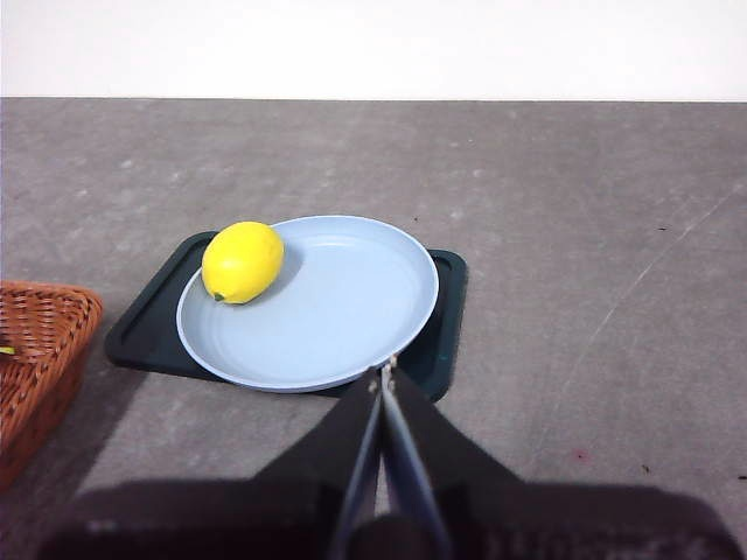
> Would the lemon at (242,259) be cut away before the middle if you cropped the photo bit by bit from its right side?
no
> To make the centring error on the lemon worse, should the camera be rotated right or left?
right
